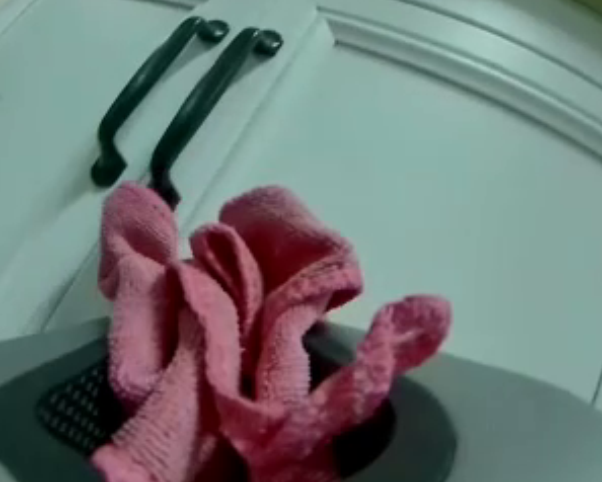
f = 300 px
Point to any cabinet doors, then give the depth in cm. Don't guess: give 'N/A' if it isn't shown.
<414, 181>, 13.8 centimetres
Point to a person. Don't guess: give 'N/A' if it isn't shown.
N/A
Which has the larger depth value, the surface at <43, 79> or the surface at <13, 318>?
surface at <43, 79>
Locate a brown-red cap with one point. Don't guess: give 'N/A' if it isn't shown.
N/A
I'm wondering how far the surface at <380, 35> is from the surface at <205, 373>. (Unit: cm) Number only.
18.0
